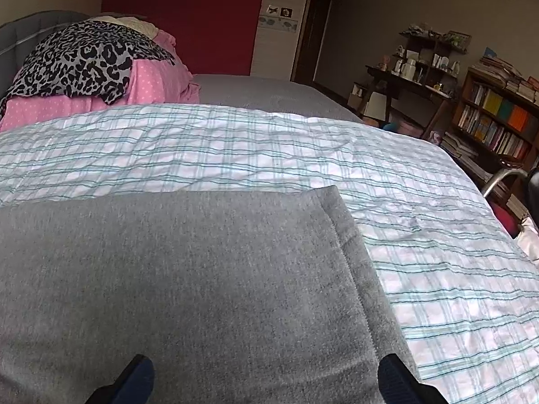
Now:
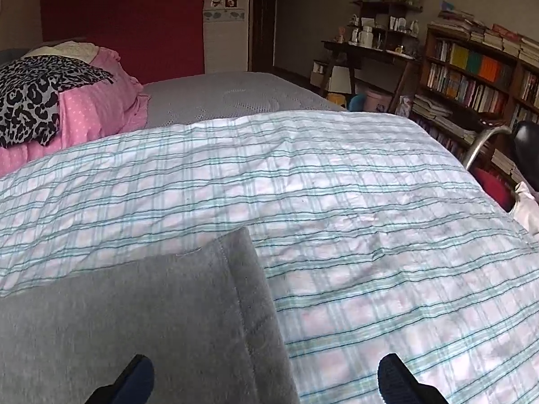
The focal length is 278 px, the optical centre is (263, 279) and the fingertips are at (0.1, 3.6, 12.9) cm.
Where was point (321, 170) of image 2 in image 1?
[375, 169]
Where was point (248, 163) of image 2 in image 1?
[322, 151]
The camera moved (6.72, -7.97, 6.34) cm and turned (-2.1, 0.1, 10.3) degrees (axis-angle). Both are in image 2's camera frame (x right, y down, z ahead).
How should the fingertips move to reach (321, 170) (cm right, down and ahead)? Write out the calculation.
Same point in image 1: (375, 169)
Lens distortion: too large to triangulate
Depth: about 30.0 cm
Right of the camera: about 6.8 cm
Down from the camera: about -12.7 cm
Offset = (right, down, depth) - fingertips = (6.8, -12.7, 30.0) - (0.1, 3.6, 12.9) = (6.7, -16.3, 17.1) cm
Between the fingers? no
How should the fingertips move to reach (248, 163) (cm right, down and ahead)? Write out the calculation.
Same point in image 1: (322, 151)
Lens distortion: too large to triangulate
Depth: about 30.2 cm
Right of the camera: about -1.8 cm
Down from the camera: about -13.5 cm
Offset = (right, down, depth) - fingertips = (-1.8, -13.5, 30.2) - (0.1, 3.6, 12.9) = (-1.9, -17.1, 17.3) cm
Between the fingers? no
